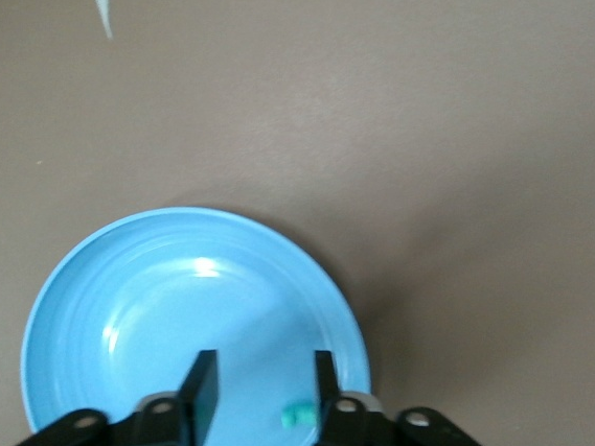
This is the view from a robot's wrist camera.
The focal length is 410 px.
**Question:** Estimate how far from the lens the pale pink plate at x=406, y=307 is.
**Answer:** Pale pink plate not found

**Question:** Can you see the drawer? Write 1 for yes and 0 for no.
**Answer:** 0

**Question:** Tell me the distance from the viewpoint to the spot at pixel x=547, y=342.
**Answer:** About 9.1 inches

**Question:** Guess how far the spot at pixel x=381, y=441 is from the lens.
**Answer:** About 4.3 inches

